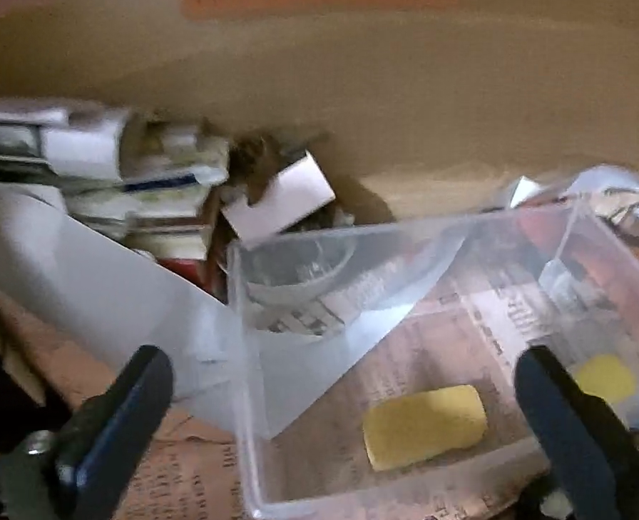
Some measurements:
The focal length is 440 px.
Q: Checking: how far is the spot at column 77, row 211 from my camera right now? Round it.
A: Approx. 0.21 m.
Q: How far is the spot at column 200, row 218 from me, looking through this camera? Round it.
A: Approx. 0.25 m.
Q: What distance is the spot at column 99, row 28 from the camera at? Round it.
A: Approx. 0.26 m.
